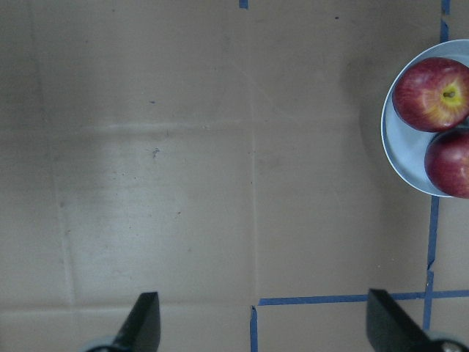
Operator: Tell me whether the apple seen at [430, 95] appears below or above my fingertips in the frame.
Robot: The apple seen at [430, 95] appears above the fingertips in the frame.
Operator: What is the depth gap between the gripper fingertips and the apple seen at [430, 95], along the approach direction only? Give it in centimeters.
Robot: The apple seen at [430, 95]: 20 centimeters.
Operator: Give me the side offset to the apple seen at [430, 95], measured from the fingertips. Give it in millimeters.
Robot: From here, 185 millimeters right.
